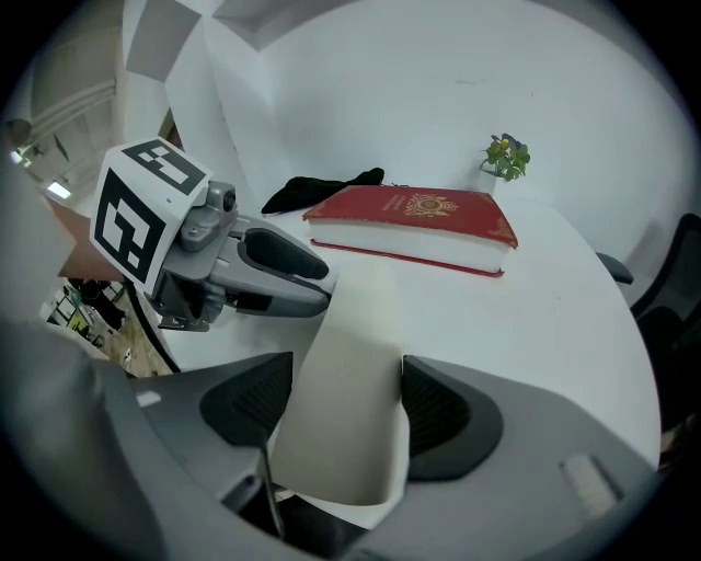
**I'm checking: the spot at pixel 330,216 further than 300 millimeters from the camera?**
no

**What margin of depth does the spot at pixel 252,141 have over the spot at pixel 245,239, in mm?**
Along the optical axis, the spot at pixel 252,141 is offset behind the spot at pixel 245,239 by 239 millimeters.

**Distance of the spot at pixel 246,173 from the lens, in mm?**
The distance from the camera to the spot at pixel 246,173 is 393 millimeters.

